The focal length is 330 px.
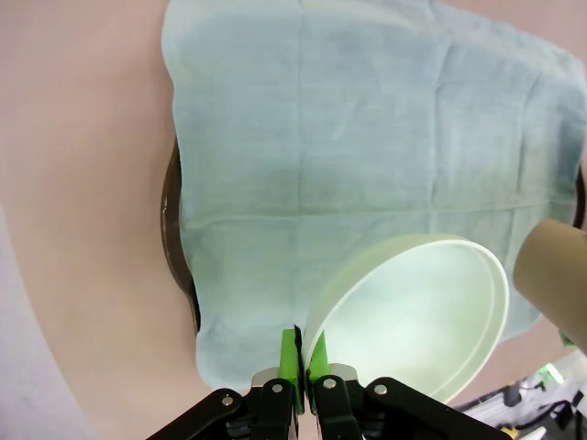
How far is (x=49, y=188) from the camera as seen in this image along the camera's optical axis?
7.79 inches

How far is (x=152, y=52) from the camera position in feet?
0.614

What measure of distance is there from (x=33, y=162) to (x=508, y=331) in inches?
19.99

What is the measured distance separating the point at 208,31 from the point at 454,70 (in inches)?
7.56

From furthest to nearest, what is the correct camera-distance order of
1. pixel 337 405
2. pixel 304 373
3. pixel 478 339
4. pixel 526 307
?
pixel 526 307
pixel 478 339
pixel 304 373
pixel 337 405

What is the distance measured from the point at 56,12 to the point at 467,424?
0.306 meters

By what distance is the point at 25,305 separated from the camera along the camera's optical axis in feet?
0.719

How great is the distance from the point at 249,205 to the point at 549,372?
2.983 feet

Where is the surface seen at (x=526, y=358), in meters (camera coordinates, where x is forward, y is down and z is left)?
(0.413, 0.214, -0.387)

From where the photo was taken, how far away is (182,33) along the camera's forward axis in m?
0.183

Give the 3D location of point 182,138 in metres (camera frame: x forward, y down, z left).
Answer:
(0.209, -0.059, 0.070)

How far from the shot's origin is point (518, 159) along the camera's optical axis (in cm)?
27.1

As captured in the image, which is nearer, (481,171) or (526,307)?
(481,171)

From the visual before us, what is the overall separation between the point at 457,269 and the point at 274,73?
0.166 m

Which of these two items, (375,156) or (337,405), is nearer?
(337,405)

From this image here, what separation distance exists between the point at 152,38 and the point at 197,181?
106mm

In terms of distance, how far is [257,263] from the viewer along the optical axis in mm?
252

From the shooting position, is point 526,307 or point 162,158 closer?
point 162,158

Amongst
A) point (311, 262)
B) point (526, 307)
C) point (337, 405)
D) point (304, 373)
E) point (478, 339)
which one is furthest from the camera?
point (526, 307)

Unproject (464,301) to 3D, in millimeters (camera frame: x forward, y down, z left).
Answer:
(160, 40, -96)

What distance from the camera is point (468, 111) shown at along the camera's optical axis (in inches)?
9.67

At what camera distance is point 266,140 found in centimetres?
22.5

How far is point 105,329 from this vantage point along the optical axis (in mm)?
243
